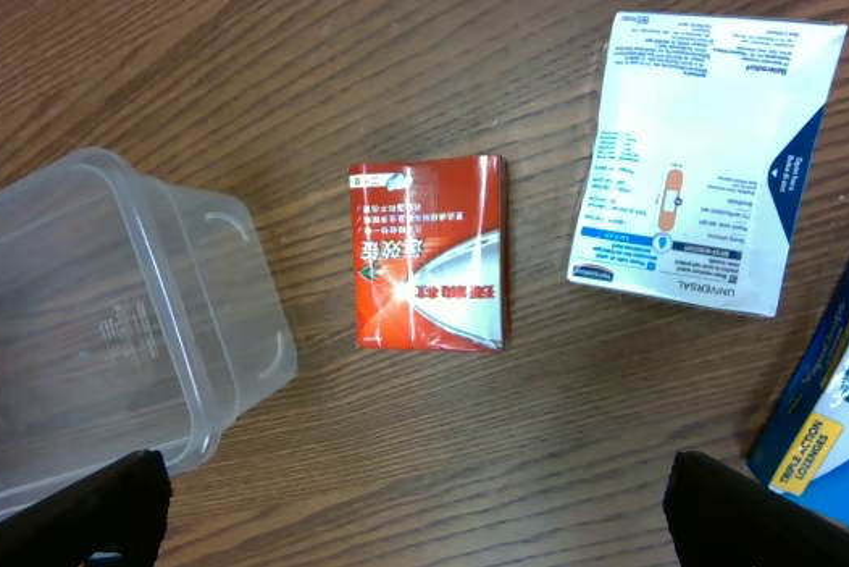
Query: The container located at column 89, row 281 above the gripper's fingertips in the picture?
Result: Yes.
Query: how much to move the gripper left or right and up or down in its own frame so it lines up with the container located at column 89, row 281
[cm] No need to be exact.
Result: Go 21 centimetres to the left and 6 centimetres down.
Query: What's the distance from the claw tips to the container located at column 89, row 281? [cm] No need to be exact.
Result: 32 centimetres in a straight line.
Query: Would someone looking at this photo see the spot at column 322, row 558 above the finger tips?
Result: No.
